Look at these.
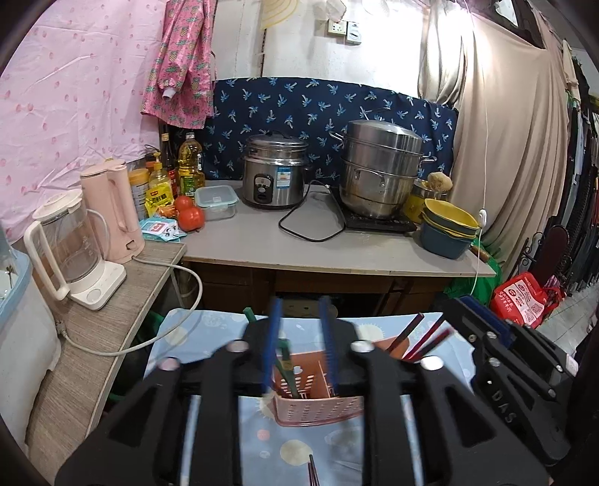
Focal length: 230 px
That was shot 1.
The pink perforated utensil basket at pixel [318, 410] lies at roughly 23.5 cm from the camera.
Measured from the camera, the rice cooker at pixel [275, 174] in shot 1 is 76.8 cm away.
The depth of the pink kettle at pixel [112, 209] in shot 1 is 39.1 cm.
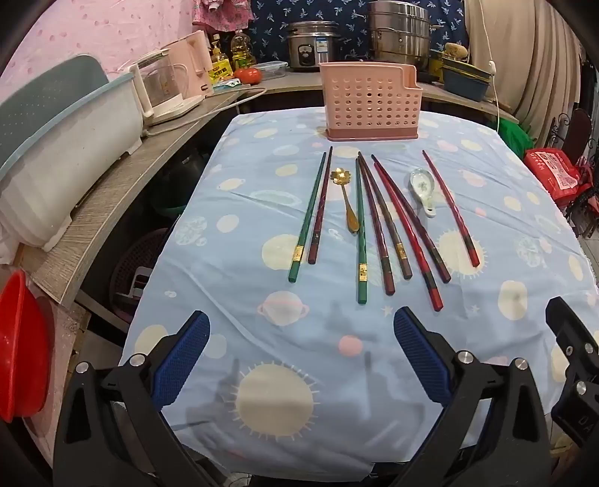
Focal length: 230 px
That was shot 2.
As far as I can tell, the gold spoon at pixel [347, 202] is 28.1 cm from the camera.
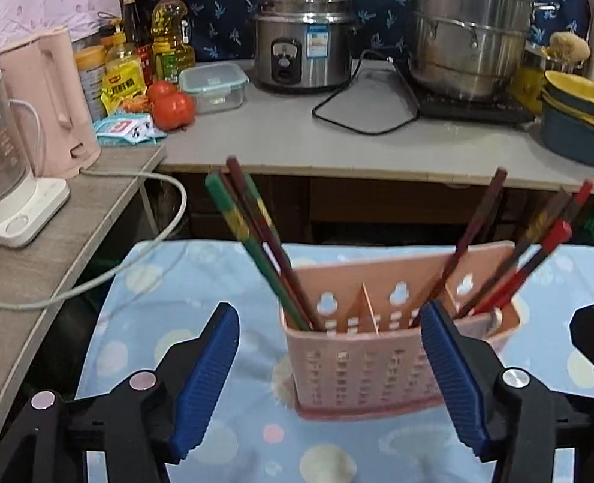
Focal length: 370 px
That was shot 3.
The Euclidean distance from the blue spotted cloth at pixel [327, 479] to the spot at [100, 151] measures 62.1 cm.
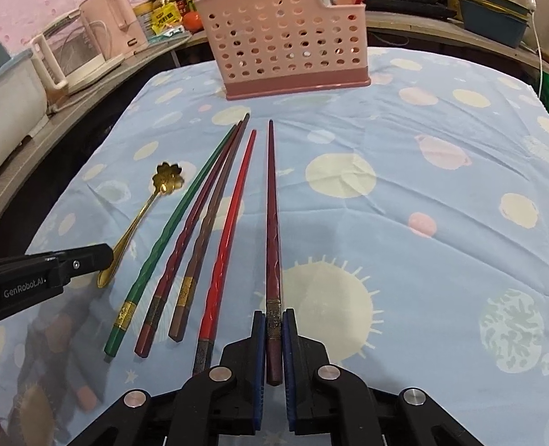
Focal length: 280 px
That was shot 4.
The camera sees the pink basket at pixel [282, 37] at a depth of 26.3 cm.
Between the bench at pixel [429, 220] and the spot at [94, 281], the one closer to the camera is the bench at pixel [429, 220].
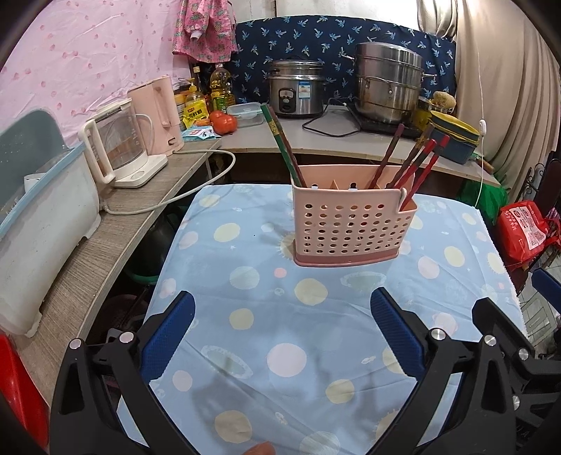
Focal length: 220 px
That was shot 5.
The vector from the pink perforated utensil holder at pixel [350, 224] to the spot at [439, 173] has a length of 68.7 cm.
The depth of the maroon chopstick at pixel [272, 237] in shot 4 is 16.8 cm.
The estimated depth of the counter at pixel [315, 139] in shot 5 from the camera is 65.1 cm.
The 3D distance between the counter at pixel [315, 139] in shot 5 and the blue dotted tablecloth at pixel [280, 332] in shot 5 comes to 58.5 cm.
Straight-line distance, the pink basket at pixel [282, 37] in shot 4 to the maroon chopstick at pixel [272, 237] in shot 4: 24.1 cm.
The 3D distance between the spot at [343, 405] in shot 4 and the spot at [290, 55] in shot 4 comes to 33.2 cm.
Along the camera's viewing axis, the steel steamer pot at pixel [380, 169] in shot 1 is 67.3 cm out.
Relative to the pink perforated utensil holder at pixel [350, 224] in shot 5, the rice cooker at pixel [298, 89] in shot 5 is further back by 44.5 cm.
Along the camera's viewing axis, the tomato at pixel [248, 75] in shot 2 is 70.7 cm out.
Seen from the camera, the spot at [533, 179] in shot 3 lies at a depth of 54.8 cm.
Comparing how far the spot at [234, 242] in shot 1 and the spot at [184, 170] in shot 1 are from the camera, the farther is the spot at [184, 170] in shot 1.
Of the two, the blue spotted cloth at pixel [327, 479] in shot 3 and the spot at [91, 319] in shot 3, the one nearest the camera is the blue spotted cloth at pixel [327, 479] in shot 3.
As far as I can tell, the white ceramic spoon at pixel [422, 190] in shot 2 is 27.7 cm from the camera.
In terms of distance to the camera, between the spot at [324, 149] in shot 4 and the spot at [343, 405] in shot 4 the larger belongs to the spot at [324, 149] in shot 4.
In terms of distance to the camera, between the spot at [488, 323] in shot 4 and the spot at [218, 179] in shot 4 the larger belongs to the spot at [218, 179] in shot 4.
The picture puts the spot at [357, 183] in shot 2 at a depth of 30.0 cm.
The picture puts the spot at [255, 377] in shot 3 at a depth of 35.2 cm.
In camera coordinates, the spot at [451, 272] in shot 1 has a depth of 62.6 cm.
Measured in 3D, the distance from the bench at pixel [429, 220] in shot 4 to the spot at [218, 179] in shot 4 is 16.3 cm.
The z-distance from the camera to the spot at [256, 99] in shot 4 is 31.7 cm.
